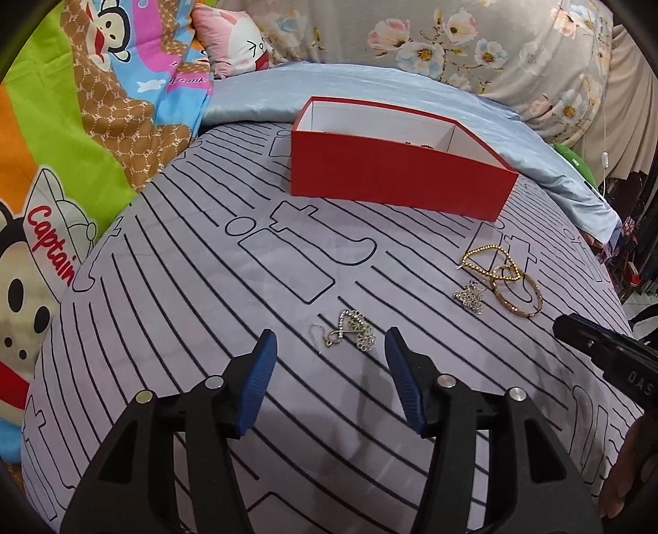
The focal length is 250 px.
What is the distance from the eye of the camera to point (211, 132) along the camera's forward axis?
1.156 ft

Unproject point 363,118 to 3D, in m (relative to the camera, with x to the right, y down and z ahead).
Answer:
(0.051, -0.221, 0.327)

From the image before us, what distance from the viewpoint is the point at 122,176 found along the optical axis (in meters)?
0.245

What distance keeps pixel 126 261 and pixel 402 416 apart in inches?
9.11

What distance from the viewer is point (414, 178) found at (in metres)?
0.212

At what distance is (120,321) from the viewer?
0.129 meters

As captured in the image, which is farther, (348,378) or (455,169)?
(455,169)

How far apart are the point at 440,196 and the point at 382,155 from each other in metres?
0.074

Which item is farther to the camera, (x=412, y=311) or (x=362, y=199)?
(x=362, y=199)

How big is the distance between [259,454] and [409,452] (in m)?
0.077

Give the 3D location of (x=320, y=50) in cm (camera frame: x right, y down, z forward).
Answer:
(-3.9, -95.6, 81.0)

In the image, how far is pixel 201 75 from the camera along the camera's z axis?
41.7 cm

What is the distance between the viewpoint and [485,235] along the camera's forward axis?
221 mm

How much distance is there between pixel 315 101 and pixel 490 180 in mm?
261

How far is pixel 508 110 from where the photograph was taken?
2.701 ft

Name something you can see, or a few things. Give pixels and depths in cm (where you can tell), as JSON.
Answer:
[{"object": "gold beaded bracelet", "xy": [490, 259]}, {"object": "cartoon monkey blanket", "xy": [61, 164]}, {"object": "gold bangle", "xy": [519, 296]}, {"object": "floral quilt", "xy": [472, 41]}, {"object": "grey striped sheet", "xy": [206, 287], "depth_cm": 15.7}, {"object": "silver earring", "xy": [350, 331], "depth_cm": 14.8}]

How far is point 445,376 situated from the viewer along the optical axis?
0.244ft

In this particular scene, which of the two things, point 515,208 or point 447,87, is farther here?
point 447,87
